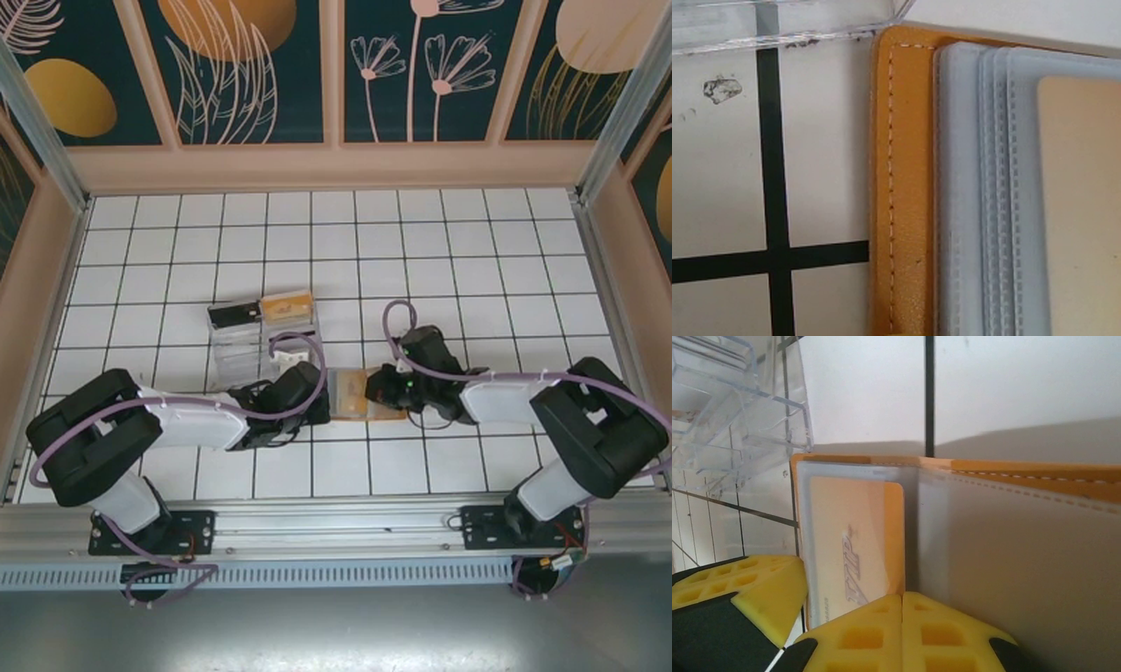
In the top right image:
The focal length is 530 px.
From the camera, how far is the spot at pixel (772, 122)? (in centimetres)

About 9.3 centimetres

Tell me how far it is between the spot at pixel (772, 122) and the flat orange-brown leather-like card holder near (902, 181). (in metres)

About 0.025 metres

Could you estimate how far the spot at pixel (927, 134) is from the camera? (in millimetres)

About 97 millimetres

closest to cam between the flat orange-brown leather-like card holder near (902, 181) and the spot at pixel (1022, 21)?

The flat orange-brown leather-like card holder near (902, 181)

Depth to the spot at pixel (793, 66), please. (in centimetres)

About 9.6 centimetres

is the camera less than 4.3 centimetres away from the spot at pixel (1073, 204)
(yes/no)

No

